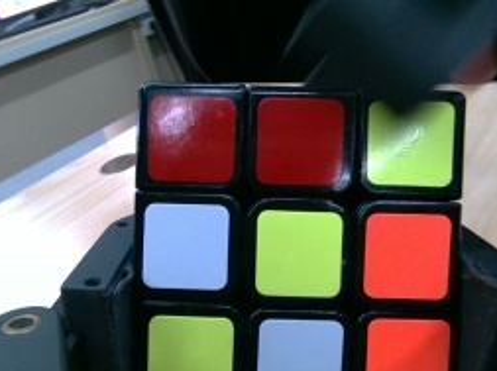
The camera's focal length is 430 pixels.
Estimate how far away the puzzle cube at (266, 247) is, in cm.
8.2
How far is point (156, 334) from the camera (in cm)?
8.2
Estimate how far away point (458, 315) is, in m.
0.08
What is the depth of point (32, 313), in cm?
7.3
